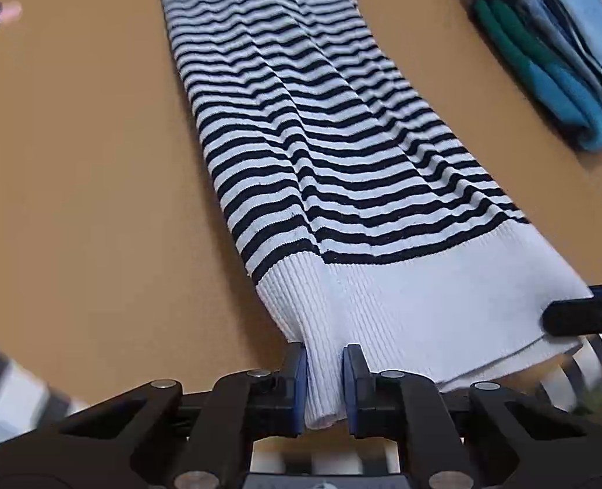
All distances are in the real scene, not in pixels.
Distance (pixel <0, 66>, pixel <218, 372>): 0.283 meters
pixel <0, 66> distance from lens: 0.258 meters
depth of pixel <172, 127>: 0.272 meters
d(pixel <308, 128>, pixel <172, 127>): 0.090 meters
